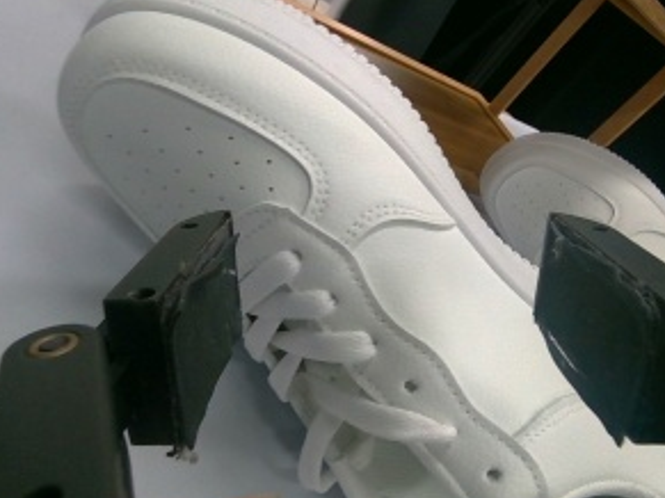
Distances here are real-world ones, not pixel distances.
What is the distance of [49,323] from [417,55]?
81.43 inches

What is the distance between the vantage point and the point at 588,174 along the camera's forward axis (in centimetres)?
33.8

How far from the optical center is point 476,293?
146mm

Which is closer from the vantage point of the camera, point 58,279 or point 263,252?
point 263,252

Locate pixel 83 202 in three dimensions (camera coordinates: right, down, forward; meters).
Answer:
(-0.100, -0.019, 0.204)

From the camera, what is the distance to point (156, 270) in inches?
3.13

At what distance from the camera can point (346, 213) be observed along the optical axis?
139 millimetres

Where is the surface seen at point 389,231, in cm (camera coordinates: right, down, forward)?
(1.6, -0.5, 14.1)

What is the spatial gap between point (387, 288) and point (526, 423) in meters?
0.05

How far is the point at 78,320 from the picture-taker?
172mm

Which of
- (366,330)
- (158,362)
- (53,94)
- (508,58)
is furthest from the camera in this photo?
(508,58)

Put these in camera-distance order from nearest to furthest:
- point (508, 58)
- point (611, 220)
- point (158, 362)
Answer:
point (158, 362)
point (611, 220)
point (508, 58)

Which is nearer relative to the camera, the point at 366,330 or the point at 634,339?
the point at 634,339

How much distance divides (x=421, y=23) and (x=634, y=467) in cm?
210.7

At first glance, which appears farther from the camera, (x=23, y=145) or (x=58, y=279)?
(x=23, y=145)

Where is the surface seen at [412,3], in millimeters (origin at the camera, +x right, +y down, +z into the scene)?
(329, -1005, 2010)

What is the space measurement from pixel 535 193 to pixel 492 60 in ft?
5.16

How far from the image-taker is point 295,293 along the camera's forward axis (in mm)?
141

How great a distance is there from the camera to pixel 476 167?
472mm

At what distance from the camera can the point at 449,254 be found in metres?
0.15

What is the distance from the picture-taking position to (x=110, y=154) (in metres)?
0.16

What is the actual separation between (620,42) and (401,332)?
162.0 centimetres

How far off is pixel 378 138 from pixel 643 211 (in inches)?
10.59
